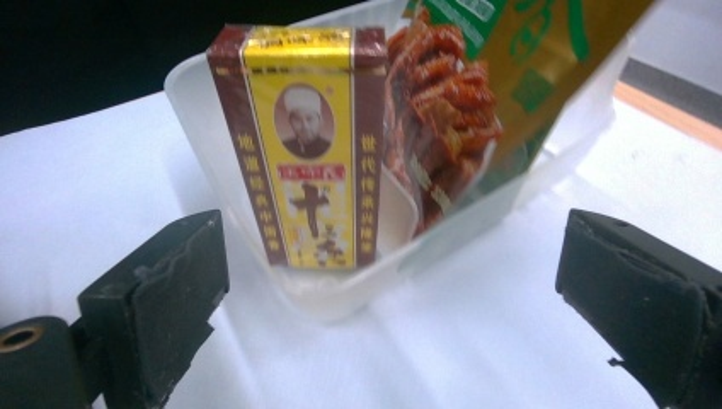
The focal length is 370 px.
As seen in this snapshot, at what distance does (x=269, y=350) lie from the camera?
18.9 cm

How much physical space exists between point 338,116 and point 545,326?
15.2 centimetres

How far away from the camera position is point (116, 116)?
32.8 cm

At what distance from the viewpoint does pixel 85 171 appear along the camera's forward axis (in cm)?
28.4

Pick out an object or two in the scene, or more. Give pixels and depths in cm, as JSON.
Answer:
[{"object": "upright yellow-and-brown box", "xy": [300, 145], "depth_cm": 14.3}, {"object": "red snack pack", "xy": [438, 94], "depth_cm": 17.7}]

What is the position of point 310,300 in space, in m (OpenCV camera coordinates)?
(-0.021, 0.041, 0.158)

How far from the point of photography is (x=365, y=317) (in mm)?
198

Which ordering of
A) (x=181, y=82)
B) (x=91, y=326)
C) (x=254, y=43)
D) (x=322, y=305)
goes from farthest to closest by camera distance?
(x=181, y=82)
(x=322, y=305)
(x=254, y=43)
(x=91, y=326)

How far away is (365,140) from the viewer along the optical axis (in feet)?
0.464

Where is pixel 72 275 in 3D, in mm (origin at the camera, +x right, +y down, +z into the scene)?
(-176, 43, 224)

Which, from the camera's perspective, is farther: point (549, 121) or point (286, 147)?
point (549, 121)

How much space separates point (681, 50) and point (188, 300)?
174.3 centimetres

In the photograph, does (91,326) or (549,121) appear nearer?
(91,326)

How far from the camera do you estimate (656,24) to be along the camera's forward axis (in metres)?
1.291

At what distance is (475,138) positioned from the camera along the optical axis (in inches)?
6.56

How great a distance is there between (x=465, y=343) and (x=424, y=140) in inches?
4.12

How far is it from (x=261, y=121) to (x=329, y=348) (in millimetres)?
118

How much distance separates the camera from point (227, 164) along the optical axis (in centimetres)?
23.8
